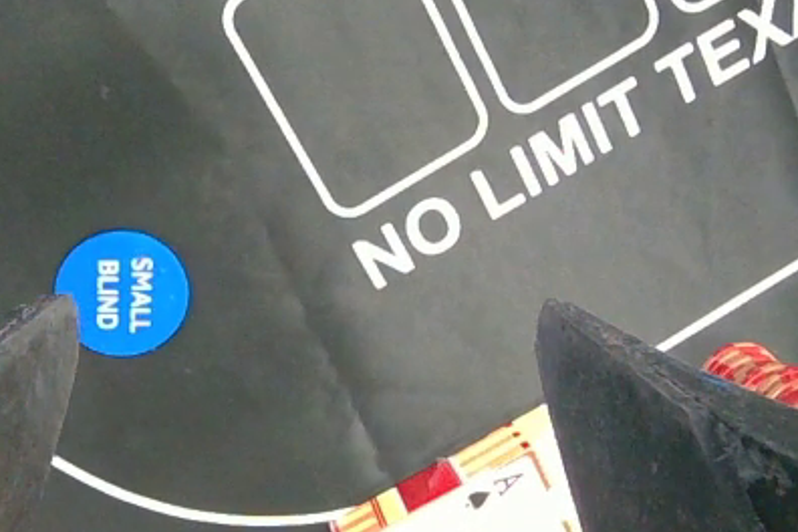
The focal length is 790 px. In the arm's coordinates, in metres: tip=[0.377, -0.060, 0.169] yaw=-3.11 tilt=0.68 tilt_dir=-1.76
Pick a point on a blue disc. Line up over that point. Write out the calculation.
Blue disc: at (125, 283)
Where the gripper would land: (239, 181)
Gap right in the image ≈ -0.043 m
Gap up in the image ≈ -0.038 m
Image right, in the arm's axes = (cos(yaw), sin(yaw)) = (cos(-3.11), sin(-3.11)) = (-1.000, -0.032)
Image up, in the arm's axes = (-sin(yaw), cos(yaw)) = (0.032, -1.000)
Move = gap right * image right + gap up * image up = -0.043 * (-1.000, -0.032) + (-0.038) * (0.032, -1.000) = (0.042, 0.039) m
New position = tip + move = (0.377, -0.060) + (0.042, 0.039) = (0.419, -0.021) m
Length of the move = sqrt(0.042^2 + 0.039^2) = 0.057 m
Lined up before the move (within 0.02 m)? 0.057 >= 0.02, so no
